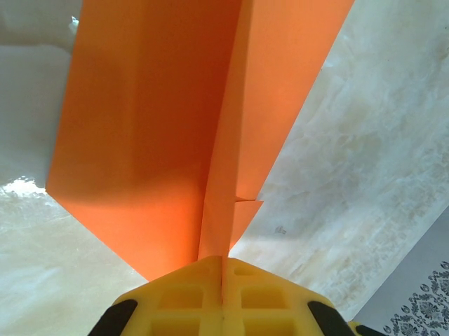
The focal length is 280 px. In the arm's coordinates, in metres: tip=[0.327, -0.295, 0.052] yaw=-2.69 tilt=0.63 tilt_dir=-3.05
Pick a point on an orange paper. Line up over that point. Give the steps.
Orange paper: at (187, 90)
Where the gripper would land: (176, 210)
Offset right in the image ≈ 0.010 m
Offset up in the image ≈ 0.048 m
Image right, in the arm's axes = (cos(yaw), sin(yaw)) = (cos(-2.69), sin(-2.69)) = (-0.900, -0.436)
Image up, in the arm's axes = (-sin(yaw), cos(yaw)) = (0.436, -0.900)
Move = offset right · image right + offset up · image up = 0.010 · (-0.900, -0.436) + 0.048 · (0.436, -0.900) = (0.012, -0.048) m
Goal = tip + move = (0.327, -0.295) + (0.012, -0.048) = (0.339, -0.343) m
Length of the move = √(0.012² + (-0.048)²) = 0.049 m
Lined up already (within 0.02 m)? 0.049 ≥ 0.02, so no
